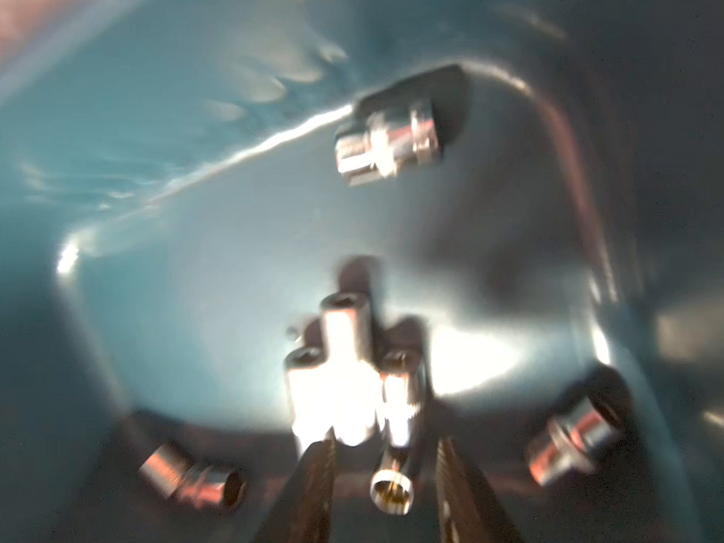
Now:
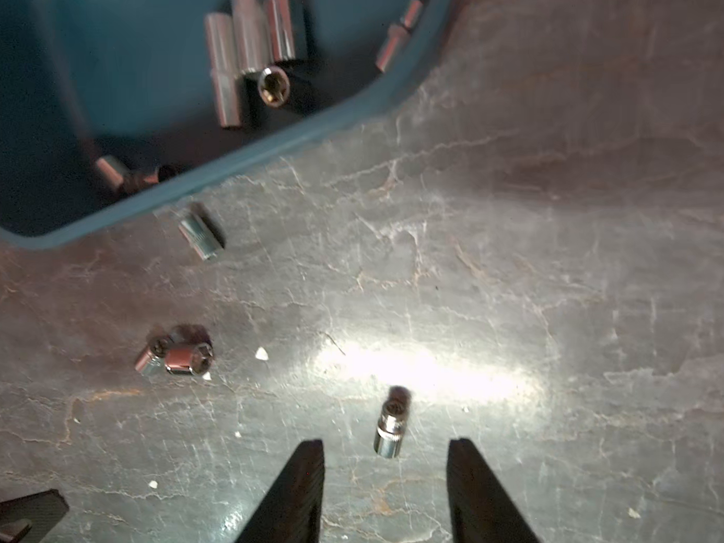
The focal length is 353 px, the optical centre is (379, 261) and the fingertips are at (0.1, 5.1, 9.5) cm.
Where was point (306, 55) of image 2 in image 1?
[423, 423]
